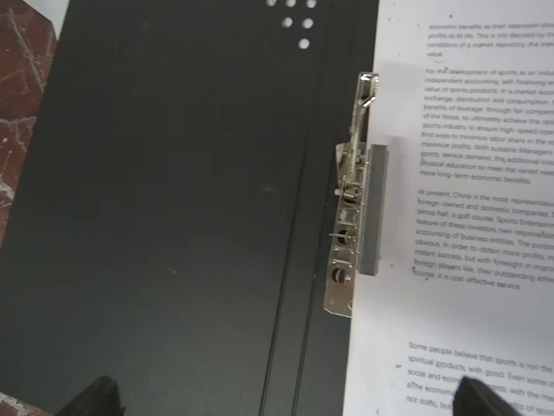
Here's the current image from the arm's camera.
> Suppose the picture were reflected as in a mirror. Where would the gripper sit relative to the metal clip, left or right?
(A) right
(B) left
(A) right
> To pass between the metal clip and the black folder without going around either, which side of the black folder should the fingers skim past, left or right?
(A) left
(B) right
(B) right
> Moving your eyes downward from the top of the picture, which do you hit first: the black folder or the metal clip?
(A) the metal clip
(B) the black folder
(A) the metal clip
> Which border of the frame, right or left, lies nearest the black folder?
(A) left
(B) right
(A) left
